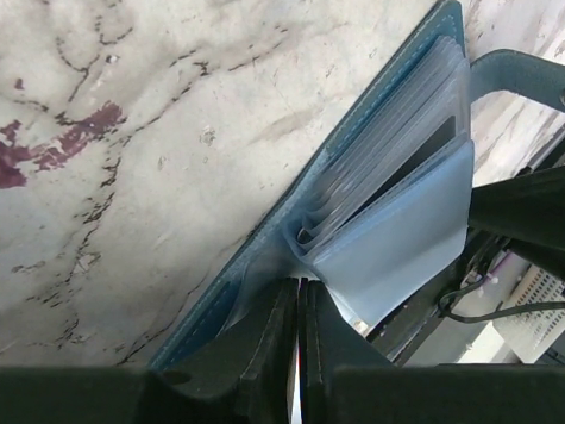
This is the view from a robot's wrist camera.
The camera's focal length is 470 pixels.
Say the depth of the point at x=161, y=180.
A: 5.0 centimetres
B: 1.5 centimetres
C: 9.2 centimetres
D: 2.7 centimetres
C: 9.2 centimetres

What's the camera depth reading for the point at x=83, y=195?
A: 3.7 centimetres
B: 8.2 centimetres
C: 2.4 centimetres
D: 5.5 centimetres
B: 8.2 centimetres

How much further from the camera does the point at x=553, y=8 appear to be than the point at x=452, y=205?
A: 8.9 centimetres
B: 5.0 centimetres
B: 5.0 centimetres

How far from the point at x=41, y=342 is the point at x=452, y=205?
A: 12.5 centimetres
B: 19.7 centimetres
A: 12.5 centimetres

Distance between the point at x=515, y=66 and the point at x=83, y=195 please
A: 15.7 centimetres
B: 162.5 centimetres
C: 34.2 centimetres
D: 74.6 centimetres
A: 15.7 centimetres

